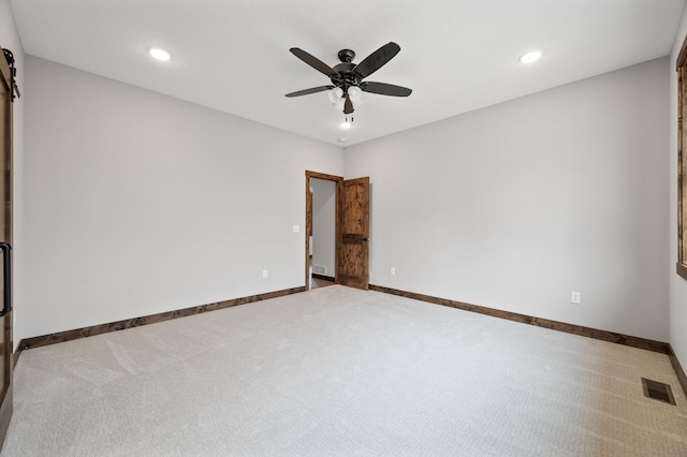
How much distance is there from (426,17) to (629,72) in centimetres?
223

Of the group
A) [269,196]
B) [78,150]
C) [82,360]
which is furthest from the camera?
[269,196]

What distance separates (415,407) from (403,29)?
8.83 ft

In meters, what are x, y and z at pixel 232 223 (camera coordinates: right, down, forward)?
(-1.56, -0.07, 4.23)

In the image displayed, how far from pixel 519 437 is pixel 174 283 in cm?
368

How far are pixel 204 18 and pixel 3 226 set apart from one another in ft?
6.07

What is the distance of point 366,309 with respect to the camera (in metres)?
4.06

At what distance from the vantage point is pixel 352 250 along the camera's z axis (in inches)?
218

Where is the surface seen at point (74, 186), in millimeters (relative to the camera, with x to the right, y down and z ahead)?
(-2673, -421, 2990)

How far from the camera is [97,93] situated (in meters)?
3.12

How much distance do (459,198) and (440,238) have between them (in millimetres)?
626

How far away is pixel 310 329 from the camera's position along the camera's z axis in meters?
3.24

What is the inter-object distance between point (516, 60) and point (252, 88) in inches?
106

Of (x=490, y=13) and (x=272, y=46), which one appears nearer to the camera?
(x=490, y=13)

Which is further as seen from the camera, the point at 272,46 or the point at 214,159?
the point at 214,159

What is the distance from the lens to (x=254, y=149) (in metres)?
4.49

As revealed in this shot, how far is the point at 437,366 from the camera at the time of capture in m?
2.41

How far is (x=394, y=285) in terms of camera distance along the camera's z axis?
495 centimetres

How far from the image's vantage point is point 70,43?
2584 mm

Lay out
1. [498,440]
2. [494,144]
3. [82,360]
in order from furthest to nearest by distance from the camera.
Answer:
[494,144], [82,360], [498,440]

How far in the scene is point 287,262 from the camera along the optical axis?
493 centimetres

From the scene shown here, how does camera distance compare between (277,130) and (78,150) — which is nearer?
(78,150)

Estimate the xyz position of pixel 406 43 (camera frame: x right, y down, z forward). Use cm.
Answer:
(52, -154, 250)
